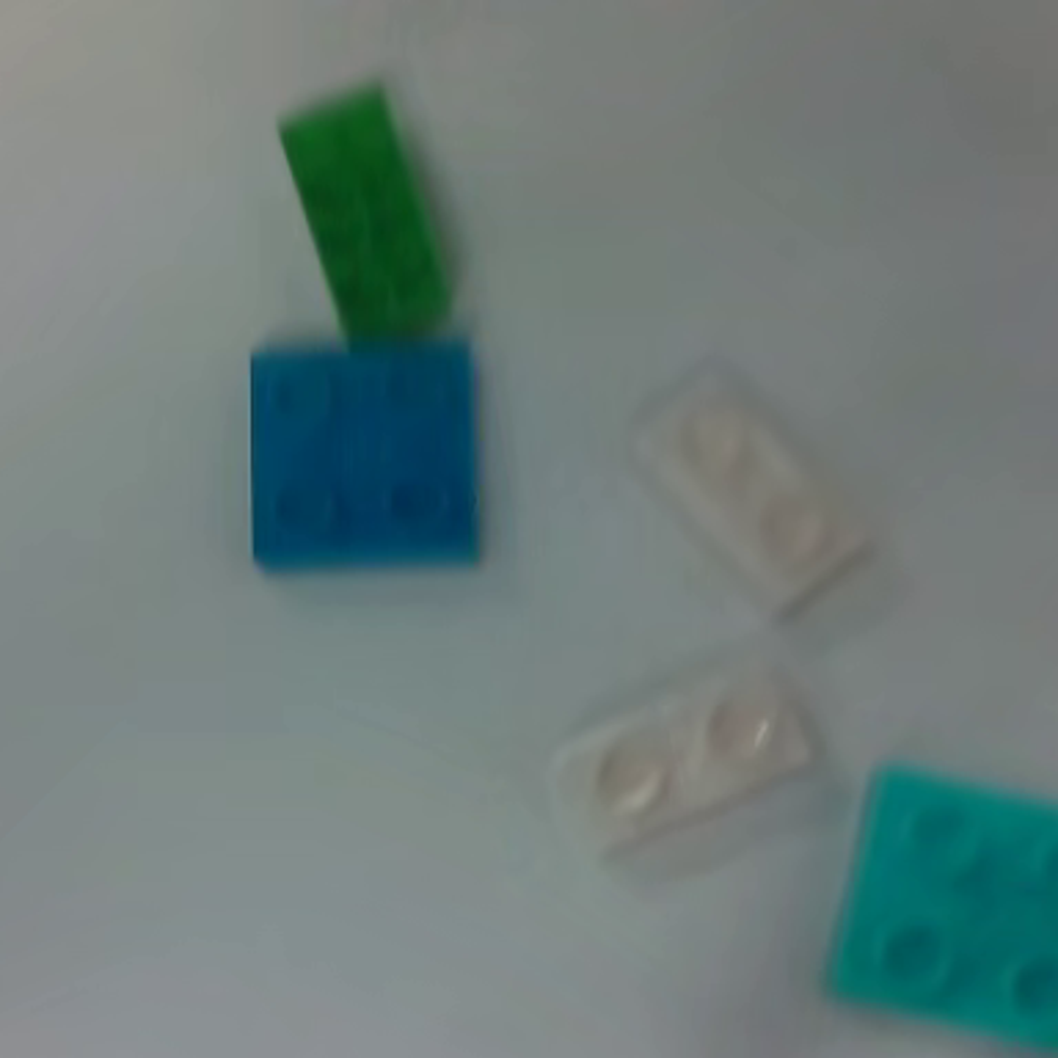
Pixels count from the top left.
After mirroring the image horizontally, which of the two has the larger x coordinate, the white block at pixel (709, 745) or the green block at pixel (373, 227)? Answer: The green block
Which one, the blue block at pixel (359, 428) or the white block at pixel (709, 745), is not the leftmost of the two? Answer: The white block
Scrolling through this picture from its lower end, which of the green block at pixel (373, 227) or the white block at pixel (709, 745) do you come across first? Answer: The white block
